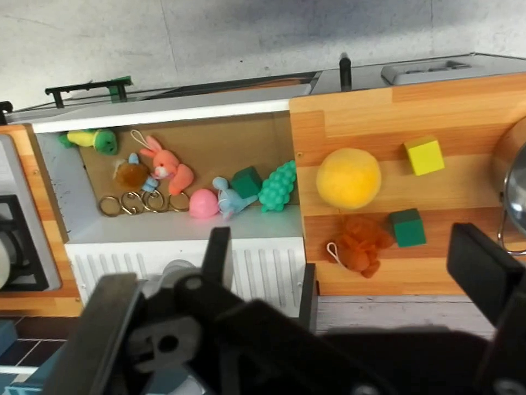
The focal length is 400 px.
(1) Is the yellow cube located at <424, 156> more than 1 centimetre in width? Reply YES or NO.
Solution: YES.
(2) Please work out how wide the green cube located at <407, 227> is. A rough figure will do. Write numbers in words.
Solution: Three centimetres.
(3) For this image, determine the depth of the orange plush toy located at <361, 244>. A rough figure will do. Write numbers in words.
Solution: Forty-three centimetres.
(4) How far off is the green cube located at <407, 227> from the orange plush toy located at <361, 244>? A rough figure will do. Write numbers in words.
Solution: Five centimetres.
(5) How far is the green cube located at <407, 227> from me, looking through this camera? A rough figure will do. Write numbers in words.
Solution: Forty-three centimetres.
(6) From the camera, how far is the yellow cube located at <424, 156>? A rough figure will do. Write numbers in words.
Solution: Thirty-nine centimetres.
